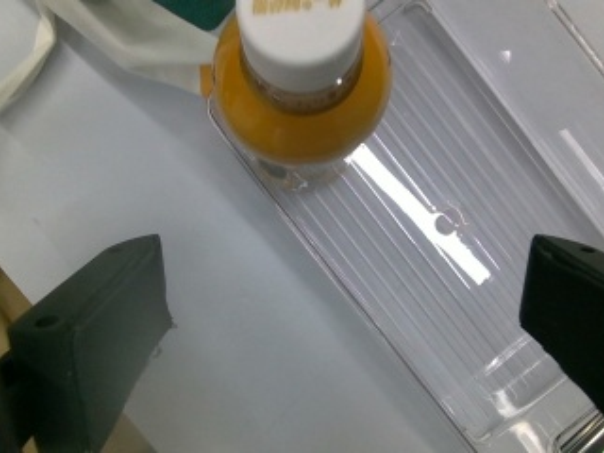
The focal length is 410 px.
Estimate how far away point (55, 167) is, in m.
0.262
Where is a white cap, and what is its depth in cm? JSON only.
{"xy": [301, 33], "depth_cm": 9.0}
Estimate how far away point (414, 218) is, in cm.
26.2
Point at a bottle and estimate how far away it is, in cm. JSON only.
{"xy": [301, 89], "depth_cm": 10.2}
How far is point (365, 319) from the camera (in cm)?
26.3
